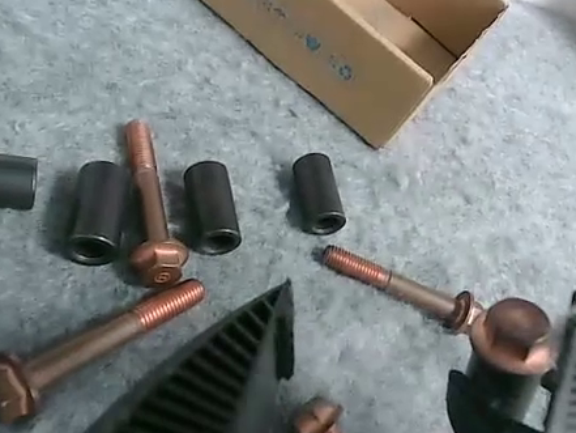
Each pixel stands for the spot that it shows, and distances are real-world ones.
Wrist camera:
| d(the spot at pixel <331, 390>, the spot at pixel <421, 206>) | 0.122 m |
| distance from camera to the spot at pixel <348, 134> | 0.312 m |
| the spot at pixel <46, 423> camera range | 0.175 m |
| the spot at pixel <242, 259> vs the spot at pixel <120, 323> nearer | The spot at pixel <120, 323> |
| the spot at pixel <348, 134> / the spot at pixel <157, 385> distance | 0.232 m |
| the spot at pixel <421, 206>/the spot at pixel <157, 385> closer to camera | The spot at pixel <157, 385> |
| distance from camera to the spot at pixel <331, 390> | 0.217 m |
